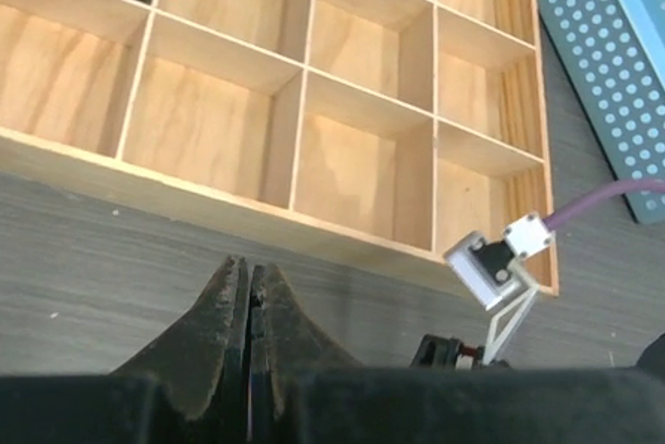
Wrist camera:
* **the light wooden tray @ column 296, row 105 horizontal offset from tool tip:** 2.8 centimeters right.
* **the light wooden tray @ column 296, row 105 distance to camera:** 43.0 centimeters.
